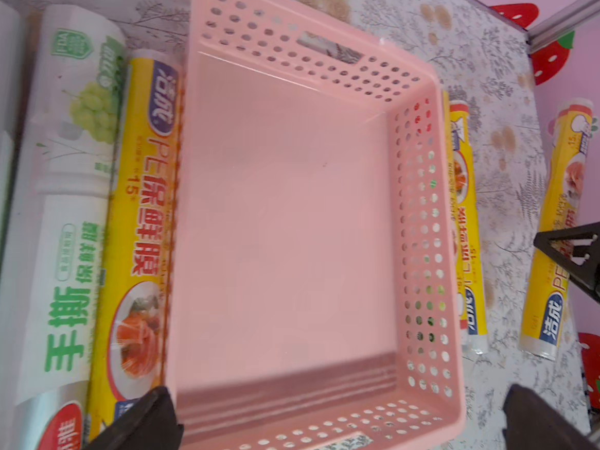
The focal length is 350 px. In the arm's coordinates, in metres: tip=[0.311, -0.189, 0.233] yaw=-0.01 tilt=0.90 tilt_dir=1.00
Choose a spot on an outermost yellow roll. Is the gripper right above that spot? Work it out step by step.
Outermost yellow roll: at (548, 278)
Going straight down, the gripper lands at: (191, 333)
Error right in the picture ≈ 0.357 m
Error up in the picture ≈ 0.044 m
Picture right, in the arm's axes = (cos(yaw), sin(yaw)) = (cos(-0.01), sin(-0.01)) = (1.000, -0.010)
Picture up, in the arm's axes = (-sin(yaw), cos(yaw)) = (0.010, 1.000)
Move = error right × picture right + error up × picture up = 0.357 × (1.000, -0.010) + 0.044 × (0.010, 1.000) = (0.357, 0.040) m
Goal = tip + move = (0.311, -0.189) + (0.357, 0.040) = (0.668, -0.149) m
Distance to move = √(0.357² + 0.040²) = 0.359 m
Lined up (within 0.02 m)? 0.359 ≥ 0.02, so no
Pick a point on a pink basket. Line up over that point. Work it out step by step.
Pink basket: at (314, 383)
Going straight down, the gripper lands at: (191, 333)
Error right in the picture ≈ 0.109 m
Error up in the picture ≈ -0.046 m
Picture right, in the arm's axes = (cos(yaw), sin(yaw)) = (cos(-0.01), sin(-0.01)) = (1.000, -0.010)
Picture up, in the arm's axes = (-sin(yaw), cos(yaw)) = (0.010, 1.000)
Move = error right × picture right + error up × picture up = 0.109 × (1.000, -0.010) + (-0.046) × (0.010, 1.000) = (0.109, -0.047) m
Goal = tip + move = (0.311, -0.189) + (0.109, -0.047) = (0.420, -0.236) m
Distance to move = √(0.109² + (-0.047)²) = 0.119 m
Lined up already (within 0.02 m)? 0.119 ≥ 0.02, so no
